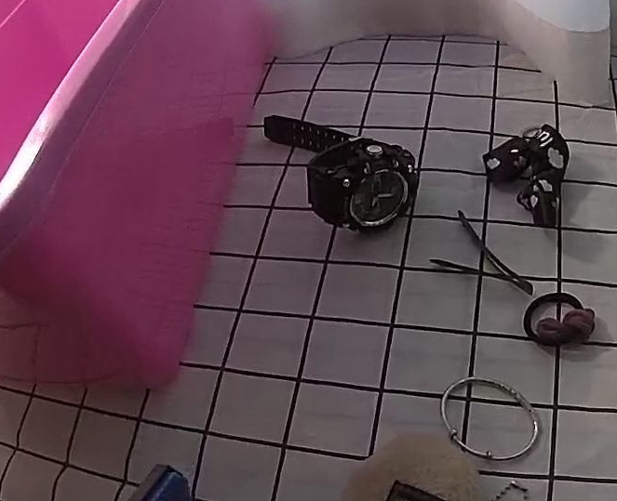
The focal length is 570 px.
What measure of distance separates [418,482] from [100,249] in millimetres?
173

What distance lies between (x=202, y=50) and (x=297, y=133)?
0.106 meters

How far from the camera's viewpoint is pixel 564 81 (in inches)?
15.17

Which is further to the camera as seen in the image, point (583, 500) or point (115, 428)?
point (115, 428)

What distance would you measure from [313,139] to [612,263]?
22.2cm

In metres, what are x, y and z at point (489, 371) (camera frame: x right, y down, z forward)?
(0.098, 0.065, 0.294)

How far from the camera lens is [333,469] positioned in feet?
0.930

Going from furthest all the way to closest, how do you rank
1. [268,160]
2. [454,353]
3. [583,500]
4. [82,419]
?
[268,160], [82,419], [454,353], [583,500]

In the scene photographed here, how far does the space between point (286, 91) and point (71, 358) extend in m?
0.272

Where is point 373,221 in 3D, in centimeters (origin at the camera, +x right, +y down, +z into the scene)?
(4.0, -1.8, 35.0)

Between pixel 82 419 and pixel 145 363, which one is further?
pixel 82 419

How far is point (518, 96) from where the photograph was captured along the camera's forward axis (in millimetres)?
403

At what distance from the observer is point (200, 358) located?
339 mm

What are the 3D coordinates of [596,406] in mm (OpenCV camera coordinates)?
(152, 82, 267)

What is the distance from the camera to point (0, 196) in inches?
6.69

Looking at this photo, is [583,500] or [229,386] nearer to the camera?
[583,500]

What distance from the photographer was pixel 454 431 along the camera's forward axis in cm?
27.6

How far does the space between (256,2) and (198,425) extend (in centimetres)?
32.4

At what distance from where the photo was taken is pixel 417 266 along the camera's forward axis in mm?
341

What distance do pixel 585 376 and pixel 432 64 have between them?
11.08 inches

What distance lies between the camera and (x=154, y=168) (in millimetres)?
285

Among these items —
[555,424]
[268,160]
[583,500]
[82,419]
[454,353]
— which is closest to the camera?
[583,500]

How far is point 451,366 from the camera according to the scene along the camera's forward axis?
0.301 meters
